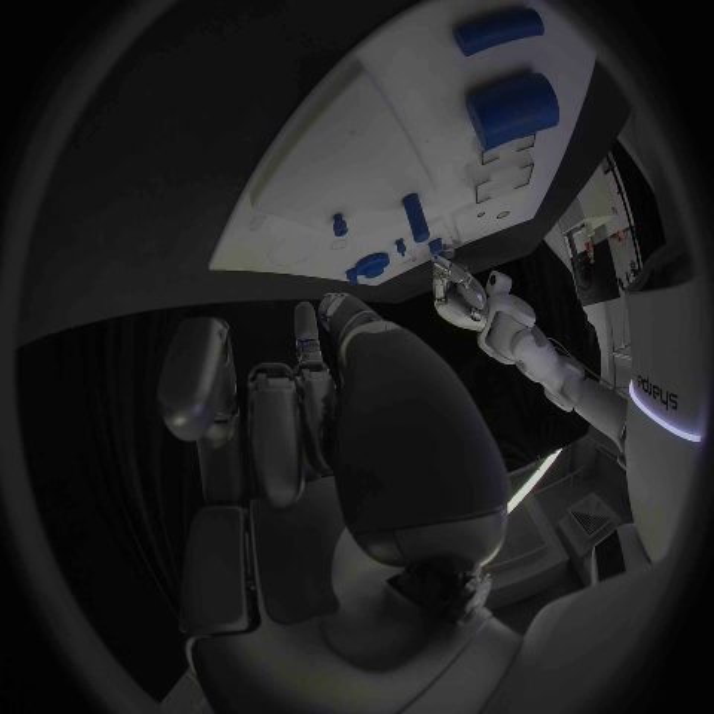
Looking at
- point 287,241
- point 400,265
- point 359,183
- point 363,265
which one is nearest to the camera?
point 359,183

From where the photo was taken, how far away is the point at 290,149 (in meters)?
0.087

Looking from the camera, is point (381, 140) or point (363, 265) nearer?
point (381, 140)

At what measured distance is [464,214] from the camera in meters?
0.223

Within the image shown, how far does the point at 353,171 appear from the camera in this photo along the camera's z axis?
11.7 centimetres

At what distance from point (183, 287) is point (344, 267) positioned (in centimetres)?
23.9

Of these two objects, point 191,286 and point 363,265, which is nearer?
point 191,286

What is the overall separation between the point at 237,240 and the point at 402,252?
0.748 ft

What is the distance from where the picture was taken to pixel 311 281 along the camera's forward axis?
1.125ft

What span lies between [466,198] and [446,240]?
109 millimetres

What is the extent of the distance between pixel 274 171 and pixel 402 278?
466 mm

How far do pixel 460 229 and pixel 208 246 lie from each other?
345 millimetres

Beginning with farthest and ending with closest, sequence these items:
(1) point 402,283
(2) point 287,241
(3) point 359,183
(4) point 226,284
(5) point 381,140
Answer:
(1) point 402,283 > (4) point 226,284 > (2) point 287,241 > (3) point 359,183 > (5) point 381,140

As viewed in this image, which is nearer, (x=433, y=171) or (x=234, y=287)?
(x=433, y=171)

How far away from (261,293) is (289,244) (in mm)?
138

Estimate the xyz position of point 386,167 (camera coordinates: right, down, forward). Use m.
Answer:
(0.025, -0.111, 0.120)

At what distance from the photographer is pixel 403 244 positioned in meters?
0.279

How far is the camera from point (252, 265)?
21.2 centimetres

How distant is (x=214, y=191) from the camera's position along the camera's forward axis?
10.6 centimetres

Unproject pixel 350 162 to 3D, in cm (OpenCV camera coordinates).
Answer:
(-0.1, -10.2, 10.8)

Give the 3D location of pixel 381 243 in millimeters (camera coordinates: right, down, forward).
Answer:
(42, -129, 264)

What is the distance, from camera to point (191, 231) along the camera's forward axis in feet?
0.413

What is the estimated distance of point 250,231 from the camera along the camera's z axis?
15.6 centimetres
